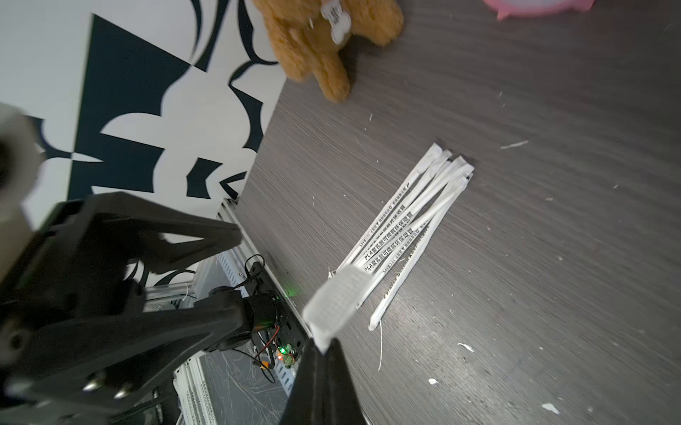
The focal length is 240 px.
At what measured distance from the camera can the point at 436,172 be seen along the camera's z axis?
0.298 m

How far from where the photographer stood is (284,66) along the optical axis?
11.67 inches

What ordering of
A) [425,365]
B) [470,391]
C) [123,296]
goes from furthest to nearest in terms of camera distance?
[425,365] → [470,391] → [123,296]

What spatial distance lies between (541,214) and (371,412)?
270mm

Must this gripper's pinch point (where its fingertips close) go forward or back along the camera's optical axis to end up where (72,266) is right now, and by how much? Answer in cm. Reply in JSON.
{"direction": "forward", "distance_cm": 2.8}

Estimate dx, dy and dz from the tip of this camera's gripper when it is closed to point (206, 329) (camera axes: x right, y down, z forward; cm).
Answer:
(-6.6, 0.7, 3.3)

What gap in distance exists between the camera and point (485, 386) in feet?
0.840

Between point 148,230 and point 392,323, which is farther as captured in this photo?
point 392,323

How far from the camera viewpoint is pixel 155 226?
0.506 ft

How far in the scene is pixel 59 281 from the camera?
0.380 feet

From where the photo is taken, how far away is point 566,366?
218 mm

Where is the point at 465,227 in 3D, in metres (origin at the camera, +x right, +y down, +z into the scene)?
(0.160, 0.015, 0.277)

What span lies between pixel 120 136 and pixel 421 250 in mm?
546

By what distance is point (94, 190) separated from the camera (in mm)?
456

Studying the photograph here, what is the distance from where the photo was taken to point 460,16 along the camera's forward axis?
0.293 meters

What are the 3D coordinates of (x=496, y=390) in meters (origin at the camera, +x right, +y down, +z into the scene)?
(0.177, 0.173, 0.250)

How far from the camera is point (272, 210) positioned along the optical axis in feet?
1.682

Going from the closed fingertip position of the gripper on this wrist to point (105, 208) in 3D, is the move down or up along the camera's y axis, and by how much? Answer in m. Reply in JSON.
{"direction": "up", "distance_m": 0.054}

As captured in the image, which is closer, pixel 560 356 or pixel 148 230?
pixel 148 230

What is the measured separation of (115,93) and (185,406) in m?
0.729

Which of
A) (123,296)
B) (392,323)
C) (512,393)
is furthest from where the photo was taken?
(392,323)

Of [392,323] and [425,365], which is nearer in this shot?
[425,365]

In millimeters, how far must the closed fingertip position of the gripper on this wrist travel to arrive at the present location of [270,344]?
426

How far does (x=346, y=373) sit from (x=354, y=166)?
0.335m

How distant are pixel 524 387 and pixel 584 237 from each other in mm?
147

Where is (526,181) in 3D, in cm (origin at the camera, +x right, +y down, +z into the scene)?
(20.4, -3.1, 24.3)

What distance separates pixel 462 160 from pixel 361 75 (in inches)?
8.27
